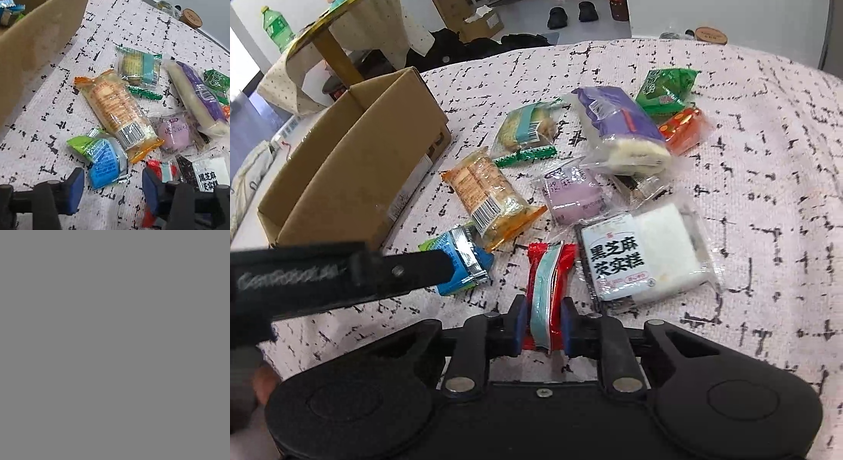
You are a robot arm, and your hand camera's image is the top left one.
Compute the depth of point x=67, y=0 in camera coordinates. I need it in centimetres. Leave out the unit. 16.8
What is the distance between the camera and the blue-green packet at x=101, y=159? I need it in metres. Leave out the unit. 0.182
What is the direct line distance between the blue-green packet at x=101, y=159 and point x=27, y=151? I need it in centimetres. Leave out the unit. 6.5
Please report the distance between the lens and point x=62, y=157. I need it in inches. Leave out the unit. 7.6
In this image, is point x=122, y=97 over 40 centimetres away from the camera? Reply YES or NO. NO.
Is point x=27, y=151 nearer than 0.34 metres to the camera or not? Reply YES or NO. YES.
